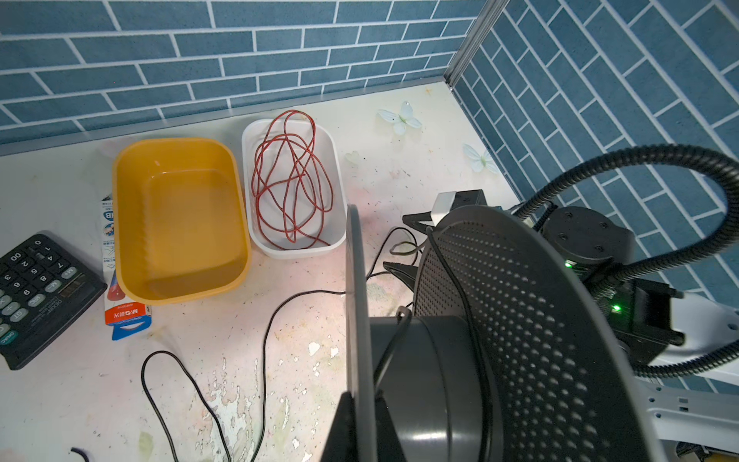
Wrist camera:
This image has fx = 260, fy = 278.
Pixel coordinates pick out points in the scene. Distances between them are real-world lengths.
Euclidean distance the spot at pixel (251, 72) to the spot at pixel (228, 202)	25 cm.
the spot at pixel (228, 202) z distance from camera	47 cm.
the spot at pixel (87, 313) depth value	37 cm.
